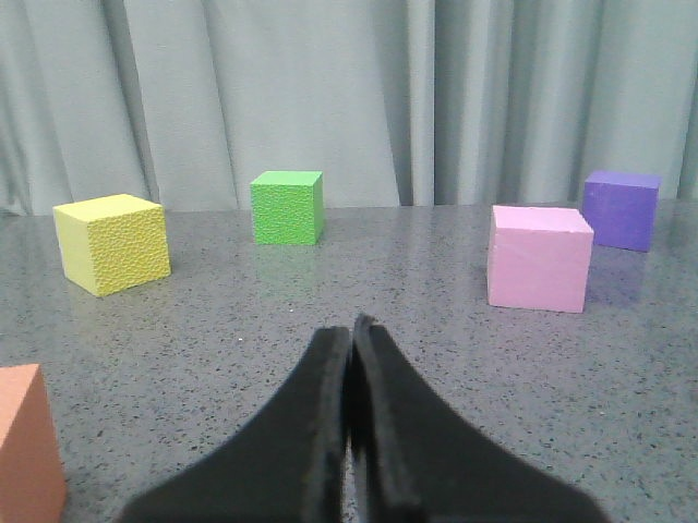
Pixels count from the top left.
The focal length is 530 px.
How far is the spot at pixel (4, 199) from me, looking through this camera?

The spot at pixel (4, 199) lies at roughly 24.4 inches from the camera.

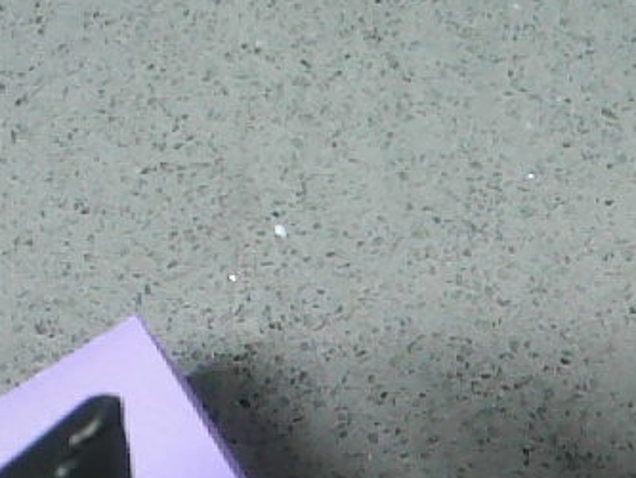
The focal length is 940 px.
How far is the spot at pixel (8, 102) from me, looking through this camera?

The spot at pixel (8, 102) lies at roughly 12.8 inches from the camera.

